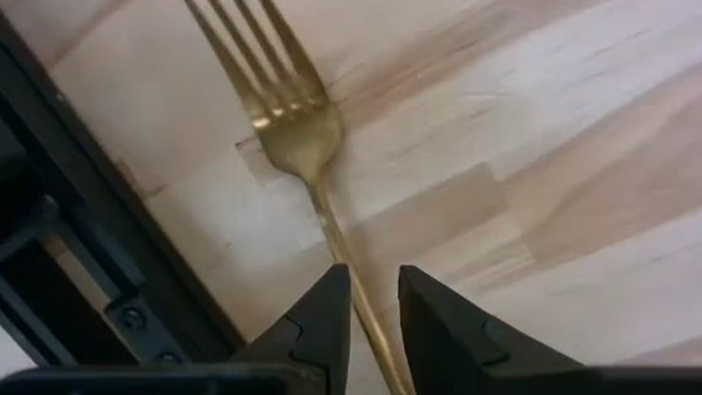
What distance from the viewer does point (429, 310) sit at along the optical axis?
0.250 ft

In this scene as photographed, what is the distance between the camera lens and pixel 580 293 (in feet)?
0.463

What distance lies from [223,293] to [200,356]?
25mm

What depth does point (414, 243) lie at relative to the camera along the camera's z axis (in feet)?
0.466

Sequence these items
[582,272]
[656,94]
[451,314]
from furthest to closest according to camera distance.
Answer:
[582,272], [656,94], [451,314]

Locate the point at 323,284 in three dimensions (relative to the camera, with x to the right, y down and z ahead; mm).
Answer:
(-6, 20, 90)

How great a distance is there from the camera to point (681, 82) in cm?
11.6

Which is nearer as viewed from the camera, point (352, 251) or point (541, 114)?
point (541, 114)

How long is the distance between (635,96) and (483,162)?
0.045 metres

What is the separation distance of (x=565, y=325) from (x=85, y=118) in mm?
187

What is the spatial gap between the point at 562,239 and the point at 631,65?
0.181 feet

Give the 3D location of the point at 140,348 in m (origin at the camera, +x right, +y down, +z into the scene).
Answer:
(-0.077, 0.055, 0.142)

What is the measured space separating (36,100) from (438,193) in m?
0.134

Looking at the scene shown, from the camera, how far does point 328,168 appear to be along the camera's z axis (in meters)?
0.136

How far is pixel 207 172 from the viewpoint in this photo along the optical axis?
0.142m

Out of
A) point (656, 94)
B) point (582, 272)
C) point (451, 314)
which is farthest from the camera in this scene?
point (582, 272)

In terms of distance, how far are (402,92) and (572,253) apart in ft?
0.257

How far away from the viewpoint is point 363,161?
0.440 ft

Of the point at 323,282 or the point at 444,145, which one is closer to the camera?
the point at 323,282

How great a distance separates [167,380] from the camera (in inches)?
1.32

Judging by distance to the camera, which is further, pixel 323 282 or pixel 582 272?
pixel 582 272

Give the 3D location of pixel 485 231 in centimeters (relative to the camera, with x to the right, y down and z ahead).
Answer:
(4.5, 1.1, 13.7)

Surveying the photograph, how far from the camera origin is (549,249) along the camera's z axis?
13.7cm
